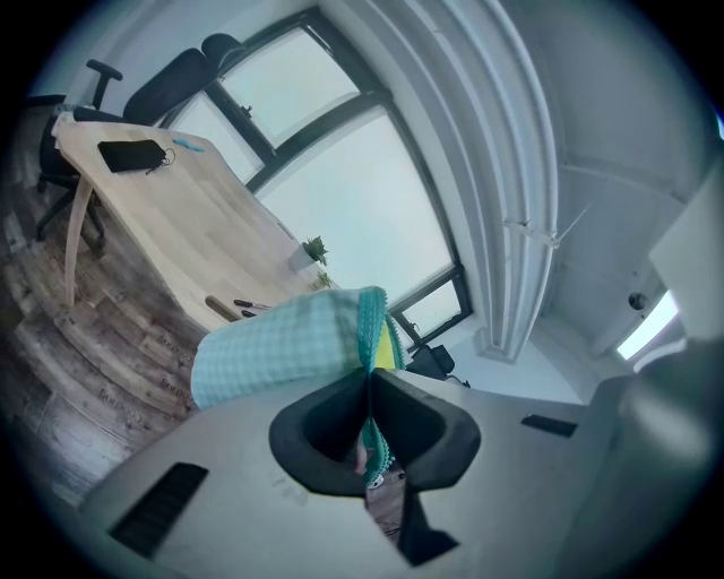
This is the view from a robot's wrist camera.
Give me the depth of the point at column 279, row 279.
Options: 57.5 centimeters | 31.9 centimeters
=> 57.5 centimeters
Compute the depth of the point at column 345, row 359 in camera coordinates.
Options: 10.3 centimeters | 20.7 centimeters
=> 10.3 centimeters
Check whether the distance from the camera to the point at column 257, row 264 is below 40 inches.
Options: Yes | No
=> Yes
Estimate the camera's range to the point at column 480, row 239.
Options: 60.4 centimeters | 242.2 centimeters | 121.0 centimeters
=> 121.0 centimeters
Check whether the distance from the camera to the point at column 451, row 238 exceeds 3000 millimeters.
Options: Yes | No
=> No
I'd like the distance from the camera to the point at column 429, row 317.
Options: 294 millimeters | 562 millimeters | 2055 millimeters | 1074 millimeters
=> 2055 millimeters
